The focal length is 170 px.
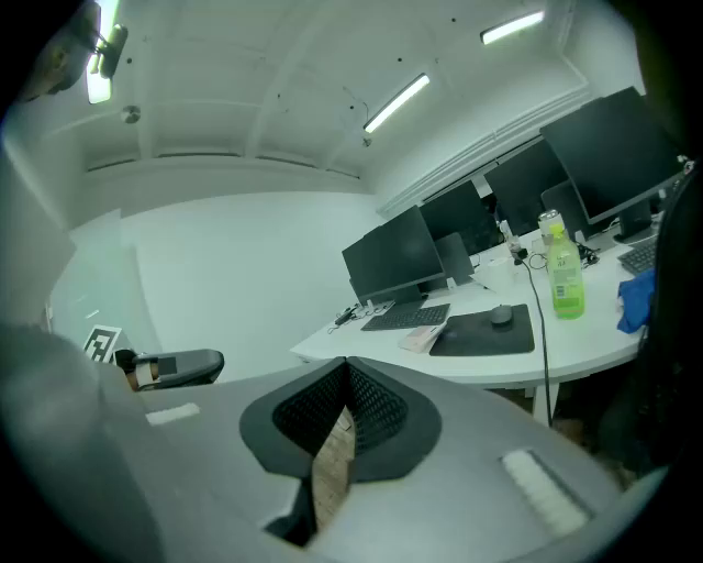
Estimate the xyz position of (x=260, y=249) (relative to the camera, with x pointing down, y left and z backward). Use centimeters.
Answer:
(-35.3, 102.7, -174.6)

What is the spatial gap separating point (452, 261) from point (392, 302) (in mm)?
403

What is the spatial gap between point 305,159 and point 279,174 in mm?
777

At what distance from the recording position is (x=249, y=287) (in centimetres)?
155.9

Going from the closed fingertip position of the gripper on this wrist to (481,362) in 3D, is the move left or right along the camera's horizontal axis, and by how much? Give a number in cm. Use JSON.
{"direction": "right", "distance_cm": 28.2}

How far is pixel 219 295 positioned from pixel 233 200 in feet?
3.96

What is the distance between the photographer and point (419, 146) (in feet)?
8.04

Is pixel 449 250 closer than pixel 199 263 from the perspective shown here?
Yes

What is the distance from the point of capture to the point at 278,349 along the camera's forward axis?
151.8 centimetres

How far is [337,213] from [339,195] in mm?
532

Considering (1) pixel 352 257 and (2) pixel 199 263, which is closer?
(1) pixel 352 257

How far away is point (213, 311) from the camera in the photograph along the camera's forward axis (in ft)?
4.20

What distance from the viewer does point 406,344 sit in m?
0.48

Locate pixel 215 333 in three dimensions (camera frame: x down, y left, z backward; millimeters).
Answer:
(490, 1233, -1235)

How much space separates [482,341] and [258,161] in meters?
3.19

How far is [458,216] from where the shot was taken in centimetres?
75.1

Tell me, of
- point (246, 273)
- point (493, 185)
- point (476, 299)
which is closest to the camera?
point (476, 299)

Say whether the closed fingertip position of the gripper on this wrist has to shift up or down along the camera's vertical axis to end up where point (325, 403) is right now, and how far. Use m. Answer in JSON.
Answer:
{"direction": "down", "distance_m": 0.018}

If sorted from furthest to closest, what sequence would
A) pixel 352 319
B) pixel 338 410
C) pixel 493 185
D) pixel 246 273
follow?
pixel 246 273 > pixel 352 319 > pixel 493 185 > pixel 338 410

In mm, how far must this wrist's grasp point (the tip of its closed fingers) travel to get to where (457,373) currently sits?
328

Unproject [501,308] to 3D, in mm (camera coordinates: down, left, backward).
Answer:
(80, -424, -371)

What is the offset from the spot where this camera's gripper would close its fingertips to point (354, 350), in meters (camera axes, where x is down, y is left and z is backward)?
(0.225, -0.020, -0.523)

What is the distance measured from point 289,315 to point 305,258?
2.400 ft

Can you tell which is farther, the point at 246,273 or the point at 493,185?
the point at 246,273

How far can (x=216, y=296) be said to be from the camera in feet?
4.39

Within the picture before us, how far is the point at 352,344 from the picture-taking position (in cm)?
68.4

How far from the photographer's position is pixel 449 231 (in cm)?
80.5
